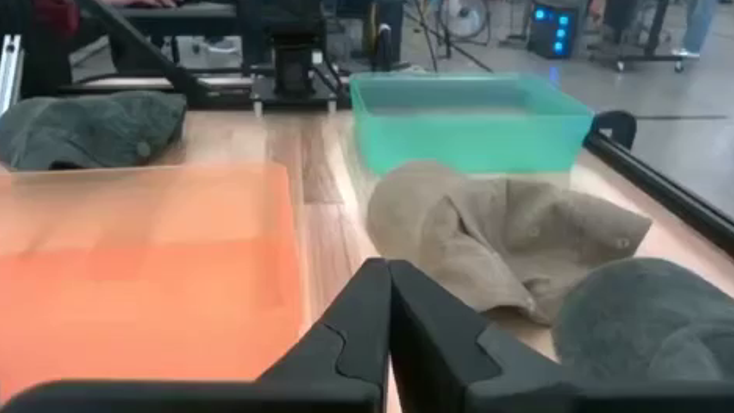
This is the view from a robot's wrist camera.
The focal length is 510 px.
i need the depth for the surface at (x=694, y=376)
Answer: Around 26 cm.
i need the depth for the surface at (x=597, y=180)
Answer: Around 57 cm.
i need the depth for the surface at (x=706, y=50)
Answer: Around 513 cm.
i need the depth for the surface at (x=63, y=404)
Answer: Around 4 cm.
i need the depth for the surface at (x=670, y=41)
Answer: Around 477 cm.
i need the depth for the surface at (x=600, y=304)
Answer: Around 34 cm.
